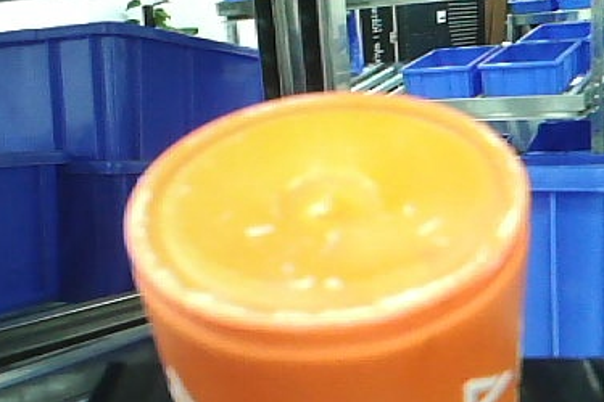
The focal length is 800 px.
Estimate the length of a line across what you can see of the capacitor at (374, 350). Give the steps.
Real size ≈ 3.9 cm
Edges: (158, 350), (519, 350)
Apparent size = 519 − 158 = 361 px
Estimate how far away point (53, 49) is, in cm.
91.4
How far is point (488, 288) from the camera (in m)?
0.078
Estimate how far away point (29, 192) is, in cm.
87.2
